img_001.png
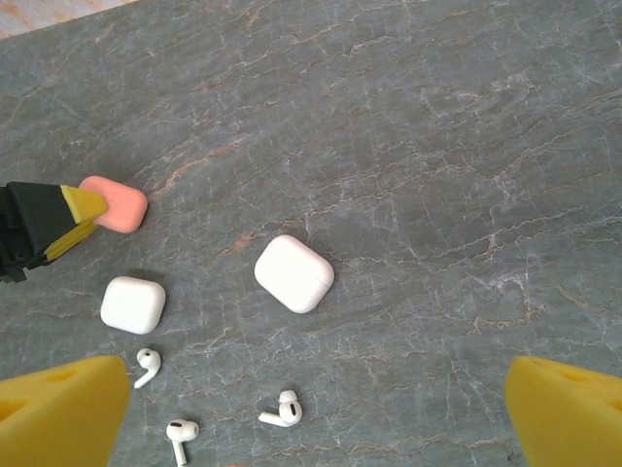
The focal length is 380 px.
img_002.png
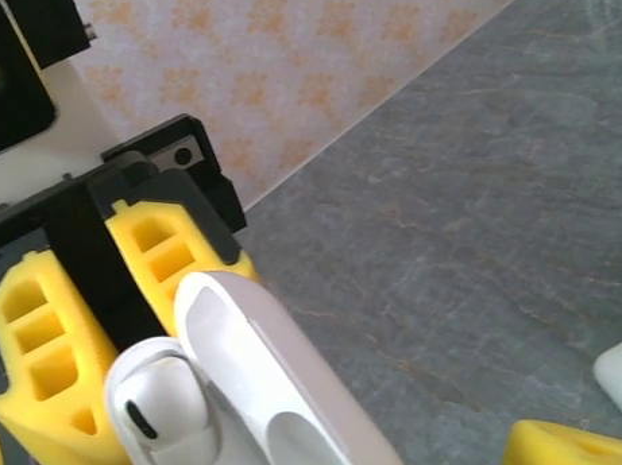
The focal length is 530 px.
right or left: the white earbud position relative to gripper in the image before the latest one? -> left
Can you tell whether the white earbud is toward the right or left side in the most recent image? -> left
